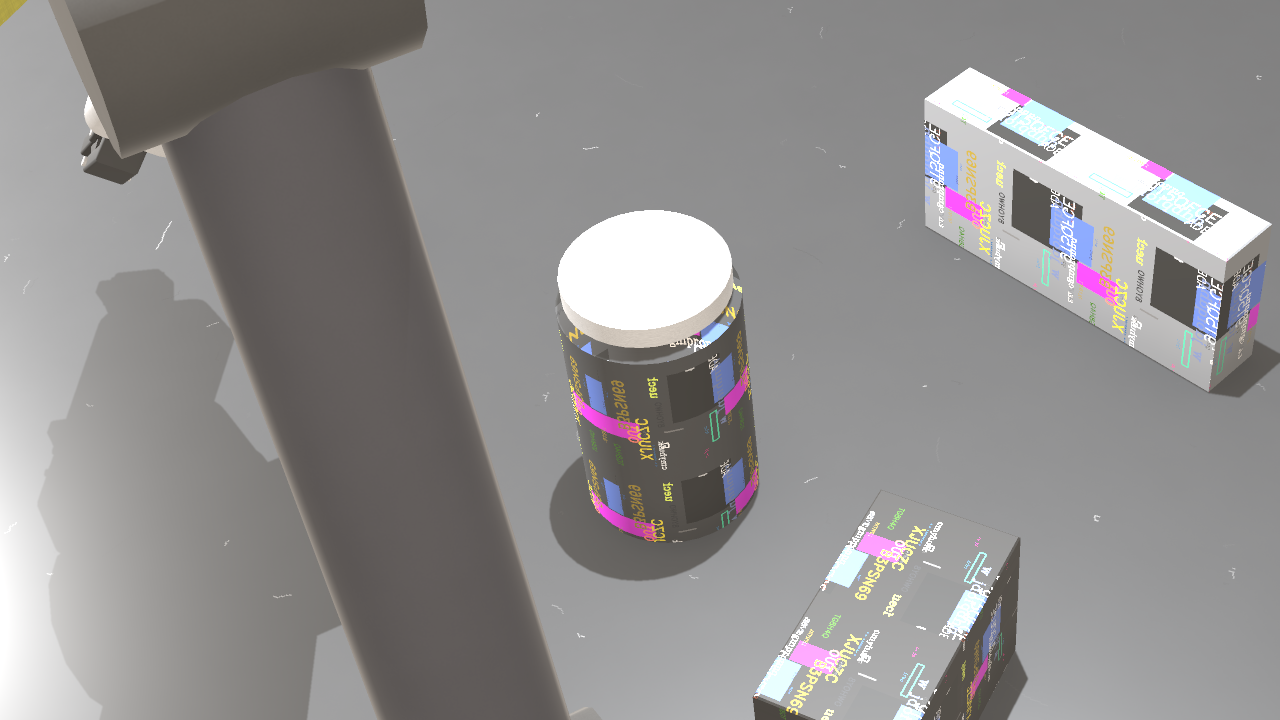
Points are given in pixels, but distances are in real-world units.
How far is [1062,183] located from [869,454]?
0.17 meters

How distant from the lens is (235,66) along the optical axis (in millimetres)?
516

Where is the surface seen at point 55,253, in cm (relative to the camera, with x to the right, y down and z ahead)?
(-34.3, -6.3, 118.1)

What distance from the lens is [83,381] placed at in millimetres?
1101

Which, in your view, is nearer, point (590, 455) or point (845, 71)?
point (590, 455)

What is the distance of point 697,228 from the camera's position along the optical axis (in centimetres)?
91.2

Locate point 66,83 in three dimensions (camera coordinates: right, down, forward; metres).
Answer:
(-0.371, -0.179, 1.301)

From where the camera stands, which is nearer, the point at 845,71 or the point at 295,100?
the point at 295,100

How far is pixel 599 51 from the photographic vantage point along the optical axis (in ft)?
4.15

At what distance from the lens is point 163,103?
51.5 cm

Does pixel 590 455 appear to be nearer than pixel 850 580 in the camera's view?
No

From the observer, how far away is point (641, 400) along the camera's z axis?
90.0cm

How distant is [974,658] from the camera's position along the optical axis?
846 millimetres

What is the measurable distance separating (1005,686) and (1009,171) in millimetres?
279

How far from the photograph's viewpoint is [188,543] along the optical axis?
1010 millimetres

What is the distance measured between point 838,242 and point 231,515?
362 mm

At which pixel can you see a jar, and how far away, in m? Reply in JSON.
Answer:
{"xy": [659, 374], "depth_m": 0.888}

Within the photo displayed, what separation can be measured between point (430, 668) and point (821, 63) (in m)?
0.68
